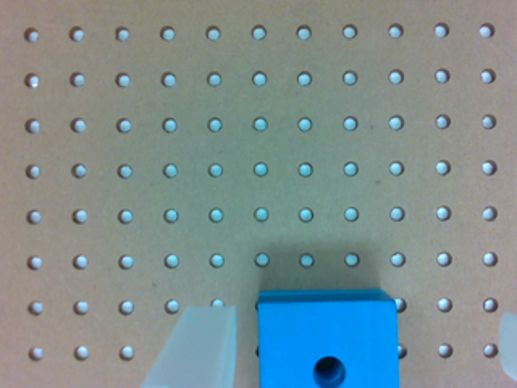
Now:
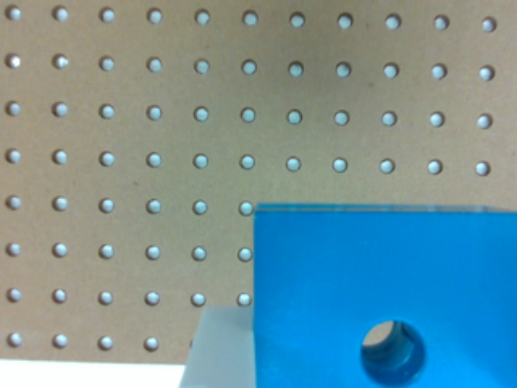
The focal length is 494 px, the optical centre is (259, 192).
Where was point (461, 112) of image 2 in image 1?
[466, 206]
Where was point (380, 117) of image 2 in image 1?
[388, 212]
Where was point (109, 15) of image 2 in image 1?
[125, 125]
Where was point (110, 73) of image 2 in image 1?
[128, 180]
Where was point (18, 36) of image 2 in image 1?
[38, 148]
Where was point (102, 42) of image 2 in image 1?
[120, 151]
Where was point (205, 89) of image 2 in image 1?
[220, 192]
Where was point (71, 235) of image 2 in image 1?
[93, 338]
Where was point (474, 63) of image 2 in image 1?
[476, 159]
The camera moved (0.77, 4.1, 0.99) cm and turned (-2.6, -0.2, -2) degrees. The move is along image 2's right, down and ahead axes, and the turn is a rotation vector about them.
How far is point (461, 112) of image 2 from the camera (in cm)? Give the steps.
Match in image 1: (466, 206)
Lens distortion: small
Without the rotation = (466, 206) rotated by (2.6, 0.2, 2) degrees = (468, 191)
Disparity in y = 191 - 112 = 79 px
Pixels from centre = 191 - 192 = -1 px
Depth = (focal length · move down - pixels from centre · move ahead) / disparity = (494 · 4.1 - (-1) · 0.99) / 79 = (2025.4 - (-0.99)) / 79 = 2026.39 / 79 = 25.7 cm
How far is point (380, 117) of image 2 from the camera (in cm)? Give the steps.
Match in image 1: (388, 212)
Lens distortion: small
Without the rotation = (388, 212) rotated by (2.6, 0.2, 2) degrees = (389, 194)
Disparity in y = 194 - 117 = 77 px
Pixels from centre = 194 - 192 = 2 px
Depth = (focal length · move down - pixels from centre · move ahead) / disparity = (494 · 4.1 - 2 · 0.99) / 77 = (2025.4 - 1.98) / 77 = 2023.42 / 77 = 26.3 cm
